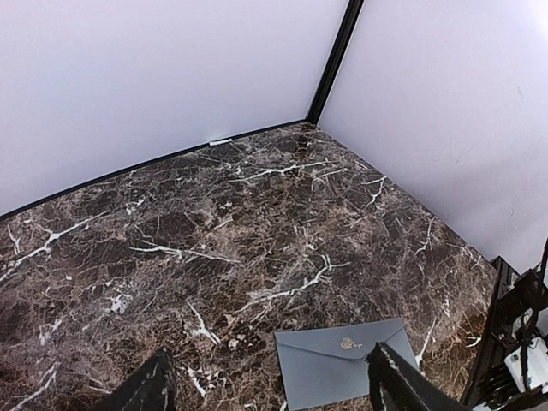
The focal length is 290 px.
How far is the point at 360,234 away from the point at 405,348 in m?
0.242

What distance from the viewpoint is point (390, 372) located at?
73 mm

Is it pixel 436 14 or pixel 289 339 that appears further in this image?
pixel 436 14

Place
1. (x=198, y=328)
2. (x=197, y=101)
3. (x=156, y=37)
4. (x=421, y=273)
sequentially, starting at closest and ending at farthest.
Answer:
(x=198, y=328) < (x=156, y=37) < (x=421, y=273) < (x=197, y=101)

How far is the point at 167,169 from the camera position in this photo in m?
0.554

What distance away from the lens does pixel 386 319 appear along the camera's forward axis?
425 mm

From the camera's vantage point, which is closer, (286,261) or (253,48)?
(286,261)

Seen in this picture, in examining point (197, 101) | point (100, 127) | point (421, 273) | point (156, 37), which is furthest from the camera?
point (197, 101)

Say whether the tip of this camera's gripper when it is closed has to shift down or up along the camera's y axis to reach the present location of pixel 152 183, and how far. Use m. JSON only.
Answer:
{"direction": "up", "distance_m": 0.097}

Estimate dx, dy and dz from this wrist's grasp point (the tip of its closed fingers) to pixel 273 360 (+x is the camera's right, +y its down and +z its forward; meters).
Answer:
(0.006, 0.141, 0.249)

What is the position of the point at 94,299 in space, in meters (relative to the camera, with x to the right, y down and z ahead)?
(-0.229, 0.123, 0.332)

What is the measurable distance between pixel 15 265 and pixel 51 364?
0.167m

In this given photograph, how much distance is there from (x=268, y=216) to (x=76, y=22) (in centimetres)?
45.8

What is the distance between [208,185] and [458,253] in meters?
0.595

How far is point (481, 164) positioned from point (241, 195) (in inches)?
24.09

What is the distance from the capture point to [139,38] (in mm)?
398

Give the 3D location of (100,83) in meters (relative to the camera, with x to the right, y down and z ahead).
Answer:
(-0.274, -0.203, 0.402)

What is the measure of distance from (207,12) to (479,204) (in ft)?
2.599

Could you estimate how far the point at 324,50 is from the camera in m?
0.764

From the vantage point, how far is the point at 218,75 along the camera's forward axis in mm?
574

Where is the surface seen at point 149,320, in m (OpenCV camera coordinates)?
(-0.150, 0.145, 0.337)

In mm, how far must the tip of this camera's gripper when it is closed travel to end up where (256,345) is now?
288

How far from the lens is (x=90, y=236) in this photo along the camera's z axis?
0.397 m

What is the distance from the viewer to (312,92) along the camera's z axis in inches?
33.89

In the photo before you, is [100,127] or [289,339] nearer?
[289,339]

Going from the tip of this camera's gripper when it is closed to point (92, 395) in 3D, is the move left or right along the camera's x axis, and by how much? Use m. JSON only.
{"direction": "left", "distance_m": 0.200}

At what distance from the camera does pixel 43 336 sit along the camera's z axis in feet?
0.883
